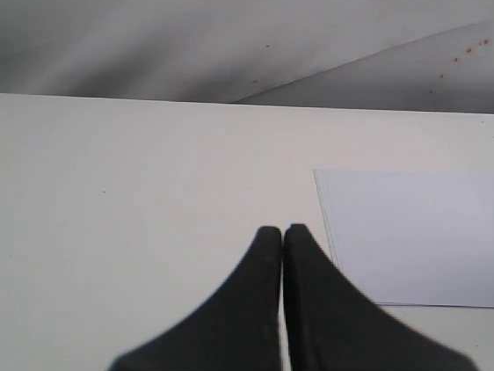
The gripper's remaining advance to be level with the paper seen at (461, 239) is 28.7 centimetres.
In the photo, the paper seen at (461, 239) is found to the right of the gripper.
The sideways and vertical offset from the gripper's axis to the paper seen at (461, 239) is 18.4 centimetres right and 16.2 centimetres down.
